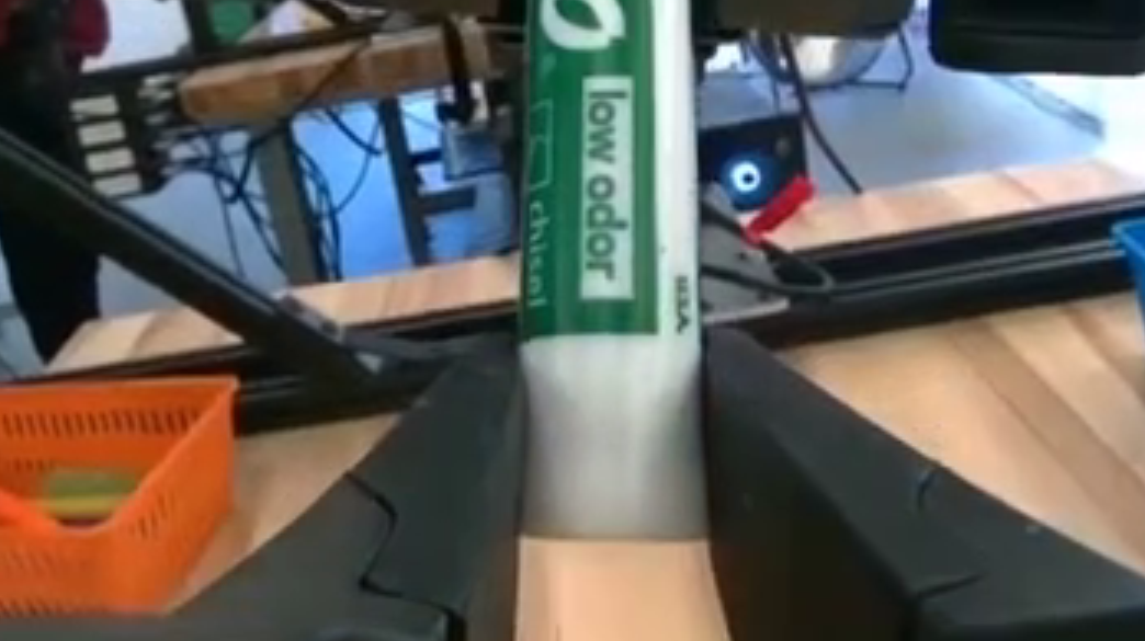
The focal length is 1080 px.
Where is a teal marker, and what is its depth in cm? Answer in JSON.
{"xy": [613, 90], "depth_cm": 10.7}
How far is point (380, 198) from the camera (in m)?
2.615
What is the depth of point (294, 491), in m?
0.495
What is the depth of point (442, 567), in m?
0.062
